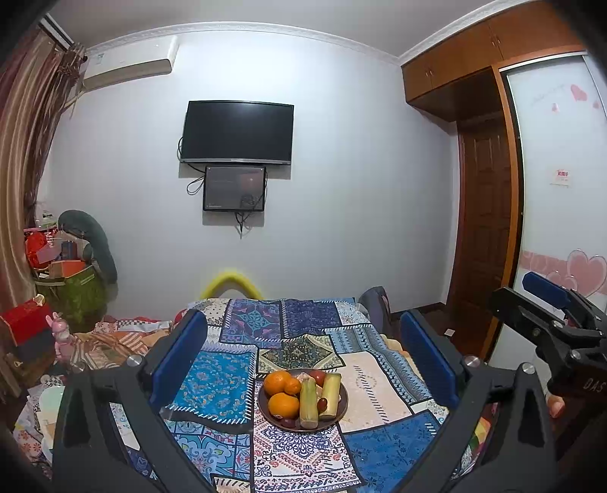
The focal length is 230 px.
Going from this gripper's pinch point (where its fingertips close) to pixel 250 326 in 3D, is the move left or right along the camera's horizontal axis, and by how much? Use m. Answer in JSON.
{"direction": "left", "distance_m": 0.177}

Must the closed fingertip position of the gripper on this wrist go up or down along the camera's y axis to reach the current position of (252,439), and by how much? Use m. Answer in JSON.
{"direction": "down", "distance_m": 0.323}

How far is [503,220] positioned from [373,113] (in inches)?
55.80

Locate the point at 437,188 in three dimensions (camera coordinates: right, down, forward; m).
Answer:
(1.264, -0.528, 1.912)

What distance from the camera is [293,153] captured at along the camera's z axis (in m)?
1.508

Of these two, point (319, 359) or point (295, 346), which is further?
point (295, 346)

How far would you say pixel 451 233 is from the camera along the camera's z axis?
2029 millimetres

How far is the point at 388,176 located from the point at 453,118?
1.085 metres

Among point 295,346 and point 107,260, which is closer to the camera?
point 295,346

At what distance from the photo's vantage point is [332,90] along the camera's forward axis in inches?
59.00

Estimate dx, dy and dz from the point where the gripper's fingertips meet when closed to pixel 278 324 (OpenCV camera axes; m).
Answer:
(-0.090, 0.246, 0.649)

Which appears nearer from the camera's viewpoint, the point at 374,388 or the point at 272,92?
the point at 374,388

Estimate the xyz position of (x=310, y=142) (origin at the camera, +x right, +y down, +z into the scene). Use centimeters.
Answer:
(4.0, -71.3, 152.6)

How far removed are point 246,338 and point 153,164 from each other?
130.9cm

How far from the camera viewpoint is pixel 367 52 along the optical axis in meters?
1.489

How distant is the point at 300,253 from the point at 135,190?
125.6 centimetres

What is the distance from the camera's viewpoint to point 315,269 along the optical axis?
1.684 m

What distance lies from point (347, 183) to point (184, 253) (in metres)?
1.247

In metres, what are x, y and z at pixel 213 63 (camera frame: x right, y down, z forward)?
(-0.665, -1.313, 1.222)

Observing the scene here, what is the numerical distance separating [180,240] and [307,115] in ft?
4.021

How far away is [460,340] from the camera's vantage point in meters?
1.528

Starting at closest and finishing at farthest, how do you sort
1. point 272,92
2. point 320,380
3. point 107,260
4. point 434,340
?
point 434,340 → point 320,380 → point 107,260 → point 272,92

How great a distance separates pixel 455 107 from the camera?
59.33 inches

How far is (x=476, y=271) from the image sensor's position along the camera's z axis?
67.23 inches

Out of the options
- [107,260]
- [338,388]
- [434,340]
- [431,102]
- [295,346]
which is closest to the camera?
[434,340]

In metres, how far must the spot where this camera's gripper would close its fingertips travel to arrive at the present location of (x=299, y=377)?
0.409

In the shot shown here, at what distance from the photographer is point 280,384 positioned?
420 millimetres
